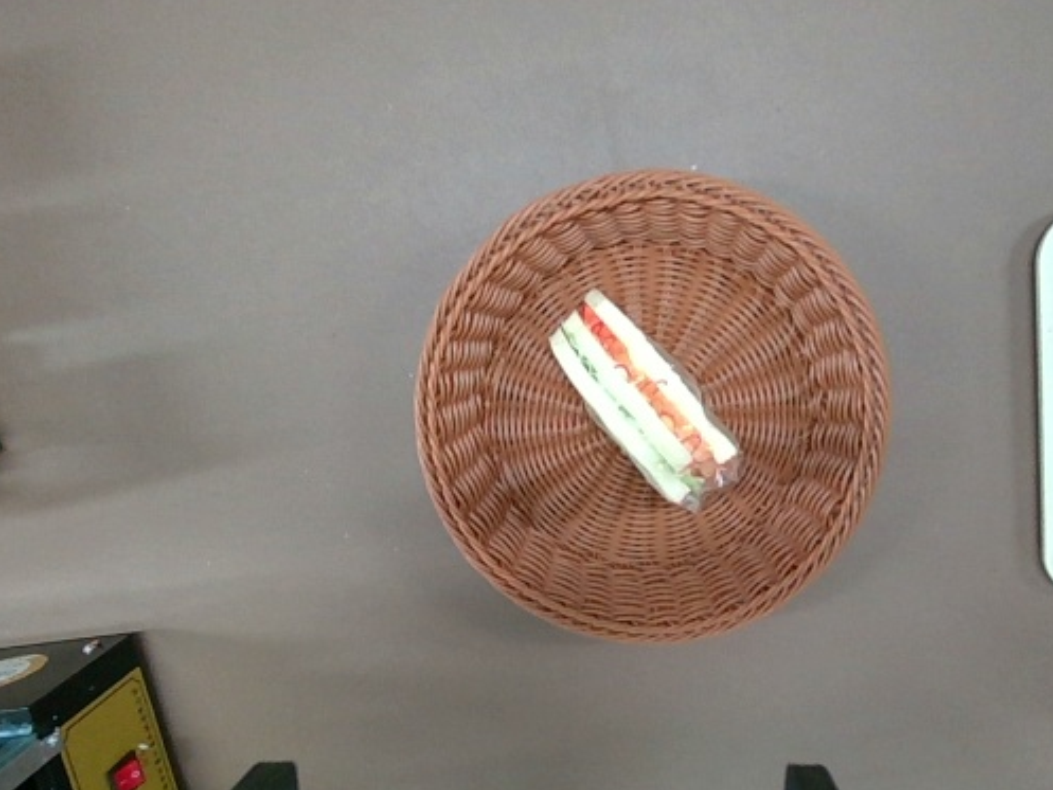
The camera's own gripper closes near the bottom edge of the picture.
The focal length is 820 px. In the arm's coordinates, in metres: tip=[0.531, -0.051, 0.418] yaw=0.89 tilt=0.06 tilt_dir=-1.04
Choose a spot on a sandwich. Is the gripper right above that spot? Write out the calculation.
Sandwich: pixel (645, 397)
Going straight down, the gripper lands at: (601, 456)
Offset right in the picture: about 0.028 m
Offset up in the picture: about 0.047 m
Picture right, in the arm's axes = (cos(yaw), sin(yaw)) = (cos(0.89), sin(0.89)) = (0.629, 0.777)
Picture up, in the arm's axes = (-sin(yaw), cos(yaw)) = (-0.777, 0.629)
Move = offset right * picture right + offset up * picture up = 0.028 * (0.629, 0.777) + 0.047 * (-0.777, 0.629) = (-0.019, 0.051) m
New position = tip + move = (0.531, -0.051) + (-0.019, 0.051) = (0.512, 0.000) m
Length of the move = sqrt((-0.019)^2 + 0.051^2) = 0.054 m
Lined up (within 0.02 m)? 0.054 >= 0.02, so no
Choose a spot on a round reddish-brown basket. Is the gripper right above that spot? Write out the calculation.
Round reddish-brown basket: pixel (518, 490)
Going straight down, the gripper lands at: (601, 456)
Offset right in the picture: about -0.058 m
Offset up in the picture: about -0.024 m
Picture right, in the arm's axes = (cos(yaw), sin(yaw)) = (cos(0.89), sin(0.89)) = (0.629, 0.777)
Picture up, in the arm's axes = (-sin(yaw), cos(yaw)) = (-0.777, 0.629)
Move = offset right * picture right + offset up * picture up = -0.058 * (0.629, 0.777) + (-0.024) * (-0.777, 0.629) = (-0.018, -0.060) m
New position = tip + move = (0.531, -0.051) + (-0.018, -0.060) = (0.513, -0.111) m
Length of the move = sqrt((-0.018)^2 + (-0.060)^2) = 0.063 m
Lined up (within 0.02 m)? 0.063 >= 0.02, so no
